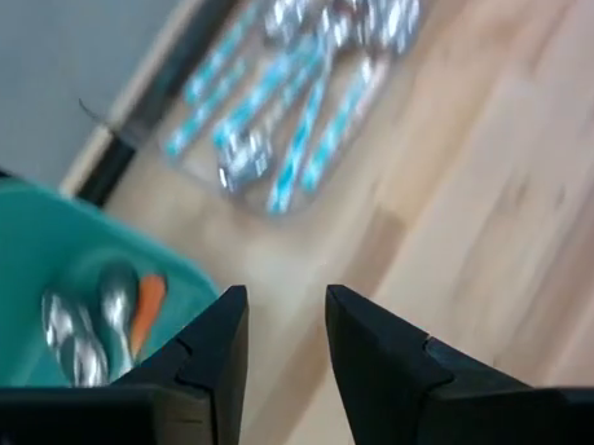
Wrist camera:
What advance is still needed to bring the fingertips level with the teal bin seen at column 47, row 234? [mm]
180 millimetres
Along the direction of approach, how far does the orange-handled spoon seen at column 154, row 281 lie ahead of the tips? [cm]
20.3 centimetres
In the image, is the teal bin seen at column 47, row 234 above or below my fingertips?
Above
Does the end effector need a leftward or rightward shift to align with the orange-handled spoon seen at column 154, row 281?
Left
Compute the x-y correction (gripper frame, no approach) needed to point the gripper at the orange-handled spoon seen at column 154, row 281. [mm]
Left 86 millimetres, then down 95 millimetres
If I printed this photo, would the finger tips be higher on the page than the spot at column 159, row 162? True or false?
False
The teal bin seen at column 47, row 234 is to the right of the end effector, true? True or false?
False
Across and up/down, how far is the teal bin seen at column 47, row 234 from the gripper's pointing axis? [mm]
Left 153 millimetres, then down 47 millimetres
